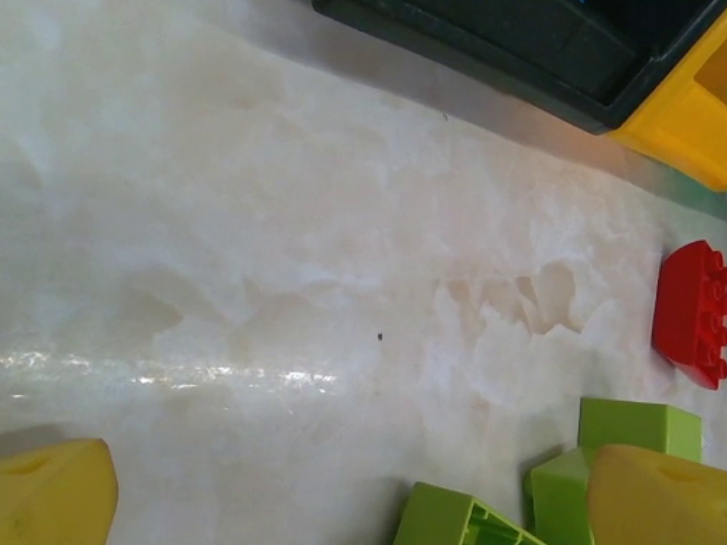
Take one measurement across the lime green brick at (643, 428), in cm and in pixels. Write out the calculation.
Real size ~ 4.3 cm
Edge pixels: (580, 420), (702, 436)
Apparent size = sqrt((702 - 580)**2 + (436 - 420)**2) = 123 px
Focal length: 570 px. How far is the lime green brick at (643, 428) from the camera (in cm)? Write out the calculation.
Distance from the camera = focal length * real size / apparent size = 570 * 4.3 / 123 = 19.9 cm
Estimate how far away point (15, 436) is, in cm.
9.5
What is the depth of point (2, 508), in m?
0.07
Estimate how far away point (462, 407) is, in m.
0.17
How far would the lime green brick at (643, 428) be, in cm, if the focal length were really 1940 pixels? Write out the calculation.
Distance from the camera = focal length * real size / apparent size = 1940 * 4.3 / 123 = 67.8 cm
